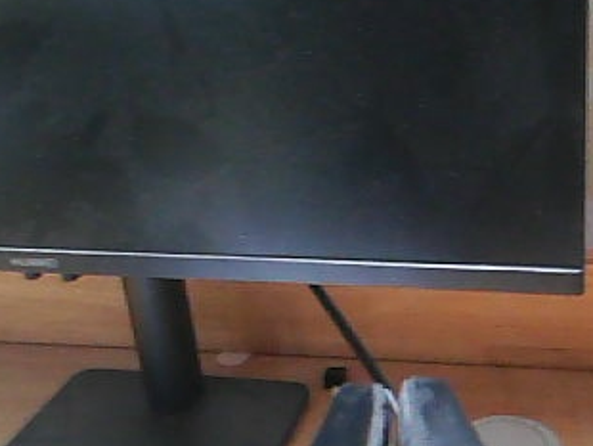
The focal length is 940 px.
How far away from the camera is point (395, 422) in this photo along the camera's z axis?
0.11 metres

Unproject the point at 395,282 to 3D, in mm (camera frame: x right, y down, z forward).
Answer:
(45, 27, 432)

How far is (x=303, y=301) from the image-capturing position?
2.185 ft

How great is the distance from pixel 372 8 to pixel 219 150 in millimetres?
98

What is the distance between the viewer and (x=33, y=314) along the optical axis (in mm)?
743

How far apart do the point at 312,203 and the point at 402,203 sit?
4.2 centimetres

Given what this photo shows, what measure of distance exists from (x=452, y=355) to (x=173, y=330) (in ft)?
0.62

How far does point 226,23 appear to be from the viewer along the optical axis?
41.2cm

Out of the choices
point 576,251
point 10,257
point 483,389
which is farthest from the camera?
point 483,389

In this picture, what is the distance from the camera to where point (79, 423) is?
632mm

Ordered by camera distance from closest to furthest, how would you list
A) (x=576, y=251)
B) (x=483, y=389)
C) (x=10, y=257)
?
(x=576, y=251)
(x=10, y=257)
(x=483, y=389)

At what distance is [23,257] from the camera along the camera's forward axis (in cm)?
49.3

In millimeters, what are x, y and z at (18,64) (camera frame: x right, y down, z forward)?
(-127, -73, 453)

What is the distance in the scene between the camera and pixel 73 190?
47.0cm

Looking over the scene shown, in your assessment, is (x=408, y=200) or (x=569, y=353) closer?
(x=408, y=200)

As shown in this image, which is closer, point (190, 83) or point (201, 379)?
point (190, 83)

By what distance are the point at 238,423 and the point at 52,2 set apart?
29.2 centimetres

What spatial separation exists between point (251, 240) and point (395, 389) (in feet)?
0.77

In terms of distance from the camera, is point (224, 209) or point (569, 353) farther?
point (569, 353)

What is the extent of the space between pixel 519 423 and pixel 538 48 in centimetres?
28.5

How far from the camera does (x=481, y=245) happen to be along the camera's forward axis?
1.355ft

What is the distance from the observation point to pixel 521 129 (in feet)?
1.27

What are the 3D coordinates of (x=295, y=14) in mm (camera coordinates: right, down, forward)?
(0, -88, 401)
